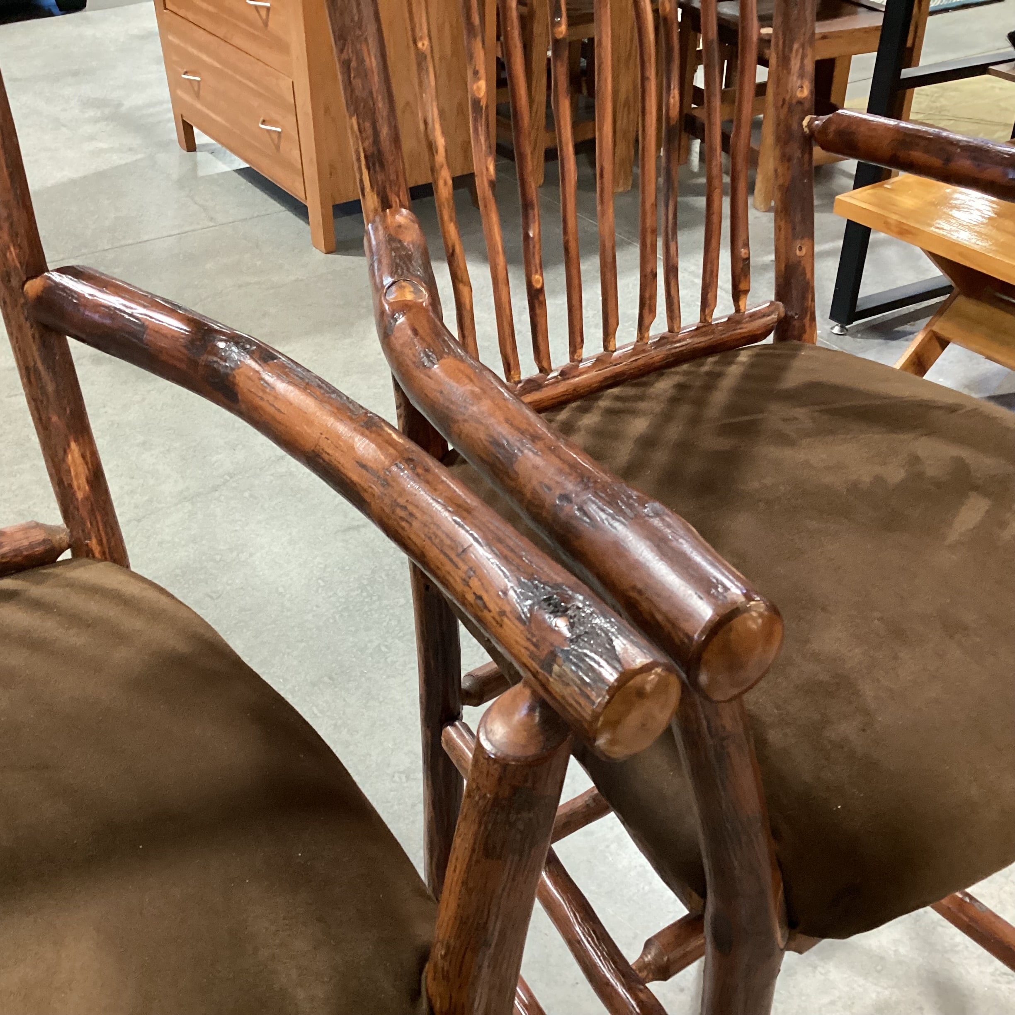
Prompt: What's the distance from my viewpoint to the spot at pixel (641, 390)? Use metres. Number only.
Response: 1.44

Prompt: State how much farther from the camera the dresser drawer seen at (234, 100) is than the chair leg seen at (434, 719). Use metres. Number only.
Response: 1.80

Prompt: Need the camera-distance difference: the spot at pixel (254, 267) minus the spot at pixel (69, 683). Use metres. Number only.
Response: 1.90

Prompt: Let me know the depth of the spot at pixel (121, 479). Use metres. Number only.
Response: 2.37

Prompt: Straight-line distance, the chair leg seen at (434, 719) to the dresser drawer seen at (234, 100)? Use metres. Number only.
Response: 2.11

